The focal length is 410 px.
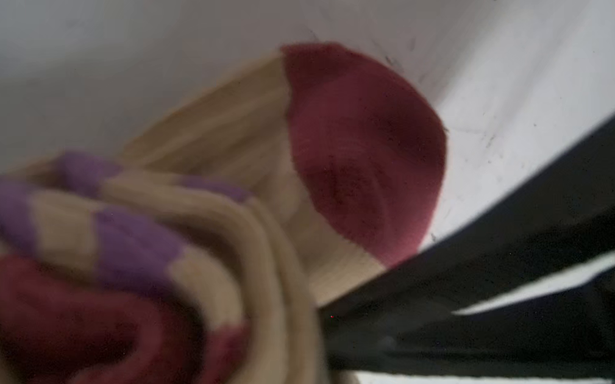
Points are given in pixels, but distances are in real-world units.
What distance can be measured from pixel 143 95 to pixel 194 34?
0.018m

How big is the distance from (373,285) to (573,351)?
0.149ft

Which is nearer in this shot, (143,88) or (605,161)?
(605,161)

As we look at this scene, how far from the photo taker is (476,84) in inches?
5.92

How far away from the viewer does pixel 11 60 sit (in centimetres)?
8.2

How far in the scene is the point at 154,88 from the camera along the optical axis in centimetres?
9.5

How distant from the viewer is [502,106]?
0.159m

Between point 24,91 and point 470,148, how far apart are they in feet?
0.434

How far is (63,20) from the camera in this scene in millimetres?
86

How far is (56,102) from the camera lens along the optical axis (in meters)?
0.086

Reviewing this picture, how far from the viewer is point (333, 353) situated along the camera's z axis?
0.077 m

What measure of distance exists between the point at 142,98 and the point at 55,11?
0.067 feet

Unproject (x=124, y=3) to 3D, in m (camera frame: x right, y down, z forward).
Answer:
(-0.038, -0.036, 0.091)

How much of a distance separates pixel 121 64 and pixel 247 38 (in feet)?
0.097

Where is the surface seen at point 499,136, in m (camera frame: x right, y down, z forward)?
(0.076, -0.020, 0.158)

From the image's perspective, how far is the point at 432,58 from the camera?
0.453ft

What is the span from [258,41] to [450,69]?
0.238ft

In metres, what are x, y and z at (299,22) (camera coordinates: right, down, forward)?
(-0.002, -0.042, 0.112)

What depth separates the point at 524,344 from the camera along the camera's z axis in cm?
7.8
